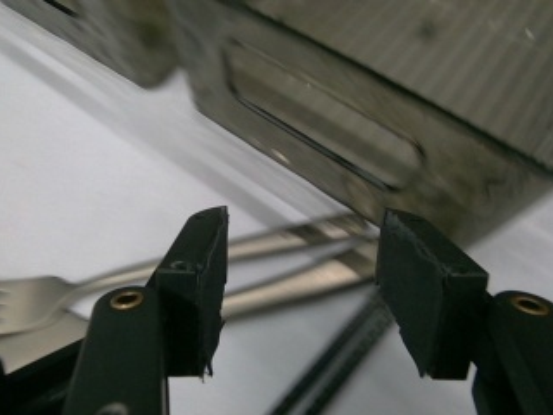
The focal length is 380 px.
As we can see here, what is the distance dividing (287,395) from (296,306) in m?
0.033

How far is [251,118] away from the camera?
166 millimetres

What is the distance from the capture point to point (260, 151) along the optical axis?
0.187 meters

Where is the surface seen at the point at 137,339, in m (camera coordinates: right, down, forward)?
(-0.021, 0.020, 0.057)

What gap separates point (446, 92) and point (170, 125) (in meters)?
0.148

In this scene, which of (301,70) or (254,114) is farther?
(254,114)

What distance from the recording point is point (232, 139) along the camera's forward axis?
191 millimetres

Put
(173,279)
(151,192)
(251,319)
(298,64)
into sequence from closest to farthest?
1. (173,279)
2. (298,64)
3. (251,319)
4. (151,192)

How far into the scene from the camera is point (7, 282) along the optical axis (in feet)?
0.522

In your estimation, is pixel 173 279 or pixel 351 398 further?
pixel 351 398

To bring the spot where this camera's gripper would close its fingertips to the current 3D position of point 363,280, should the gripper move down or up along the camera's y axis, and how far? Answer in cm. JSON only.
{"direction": "down", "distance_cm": 2.4}

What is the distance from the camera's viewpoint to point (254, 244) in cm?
16.4

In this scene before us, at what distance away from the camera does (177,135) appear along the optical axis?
0.192 metres

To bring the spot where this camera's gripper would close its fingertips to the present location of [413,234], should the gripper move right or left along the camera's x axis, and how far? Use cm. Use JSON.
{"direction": "right", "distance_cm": 2.5}

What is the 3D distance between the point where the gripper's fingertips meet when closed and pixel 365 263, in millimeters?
58

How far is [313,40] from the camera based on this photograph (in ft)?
0.378

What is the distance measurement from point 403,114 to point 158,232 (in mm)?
114

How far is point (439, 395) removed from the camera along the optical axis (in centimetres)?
14.0

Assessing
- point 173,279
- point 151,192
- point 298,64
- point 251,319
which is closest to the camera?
point 173,279

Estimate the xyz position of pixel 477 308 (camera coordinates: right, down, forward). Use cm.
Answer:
(3.7, 1.9, 7.0)

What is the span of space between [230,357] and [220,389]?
0.040 feet

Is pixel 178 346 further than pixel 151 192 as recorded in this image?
No

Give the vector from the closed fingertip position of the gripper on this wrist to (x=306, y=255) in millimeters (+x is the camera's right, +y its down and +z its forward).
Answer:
(7, 14, 52)

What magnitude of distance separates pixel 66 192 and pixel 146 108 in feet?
0.198

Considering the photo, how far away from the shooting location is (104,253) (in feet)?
0.541

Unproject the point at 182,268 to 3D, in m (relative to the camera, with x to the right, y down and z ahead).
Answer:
(-0.018, 0.012, 0.071)
